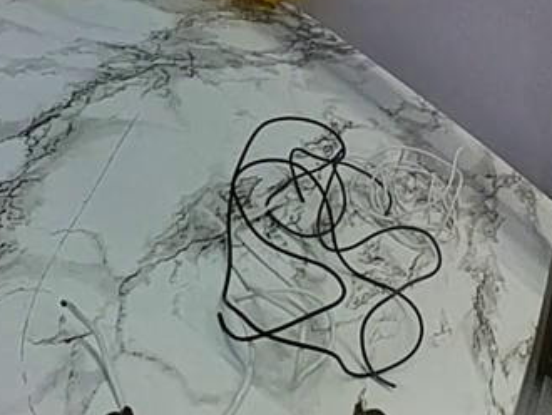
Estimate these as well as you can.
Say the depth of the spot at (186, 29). 457 mm
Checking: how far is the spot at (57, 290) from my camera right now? 232 mm
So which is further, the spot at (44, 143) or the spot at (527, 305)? the spot at (527, 305)
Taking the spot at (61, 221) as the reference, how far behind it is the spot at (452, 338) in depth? 65 mm
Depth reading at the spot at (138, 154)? 318 mm
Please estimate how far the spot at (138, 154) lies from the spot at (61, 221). 75 mm
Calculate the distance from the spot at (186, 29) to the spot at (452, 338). 322 mm
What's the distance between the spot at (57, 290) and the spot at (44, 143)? 97 mm
